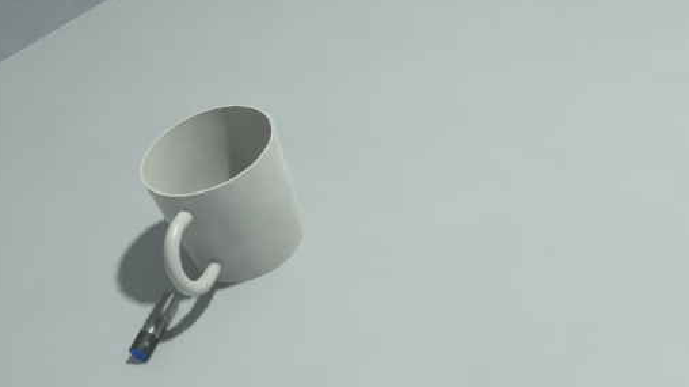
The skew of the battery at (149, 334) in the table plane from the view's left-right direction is 71°.
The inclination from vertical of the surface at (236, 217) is 4°.
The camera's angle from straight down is 53°.
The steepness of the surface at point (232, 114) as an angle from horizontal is 86°.
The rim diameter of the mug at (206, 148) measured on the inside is 9.1 cm.
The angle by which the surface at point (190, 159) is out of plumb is 4°.
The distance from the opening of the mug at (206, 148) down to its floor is 8.4 cm.
